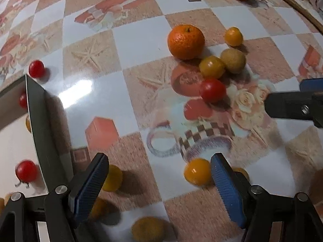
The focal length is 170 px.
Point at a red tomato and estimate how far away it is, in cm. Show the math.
Pixel: (212, 90)
Opposite edges: (212, 78), (212, 103)
Size in the image = 103 − 78 = 25 px
True size ≈ 2.1 cm
Distance from the camera = focal length × true size ÷ size in the image = 170 × 2.1 ÷ 25 = 14.3 cm
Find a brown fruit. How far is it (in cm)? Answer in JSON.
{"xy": [148, 230], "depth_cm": 10.1}
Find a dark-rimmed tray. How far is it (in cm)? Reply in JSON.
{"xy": [39, 121], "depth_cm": 12.6}
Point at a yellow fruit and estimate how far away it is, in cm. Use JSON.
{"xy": [211, 67], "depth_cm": 14.4}
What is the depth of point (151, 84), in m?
0.157
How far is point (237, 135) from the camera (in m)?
0.142
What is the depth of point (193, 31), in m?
0.141
